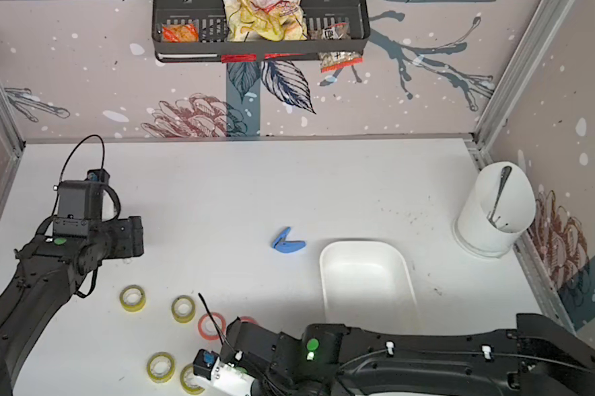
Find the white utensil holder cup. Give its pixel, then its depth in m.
(496, 211), 0.976 m
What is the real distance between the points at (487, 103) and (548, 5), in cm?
27.5
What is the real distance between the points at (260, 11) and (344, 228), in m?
0.488
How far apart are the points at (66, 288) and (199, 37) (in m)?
0.552
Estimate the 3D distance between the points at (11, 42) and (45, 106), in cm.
17.8
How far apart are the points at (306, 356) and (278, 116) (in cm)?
75.7
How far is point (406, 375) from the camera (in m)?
0.501
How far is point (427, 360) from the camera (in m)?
0.496
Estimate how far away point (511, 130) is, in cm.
117.5
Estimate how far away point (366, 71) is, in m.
1.162
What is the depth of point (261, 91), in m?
1.193
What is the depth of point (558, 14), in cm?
98.0
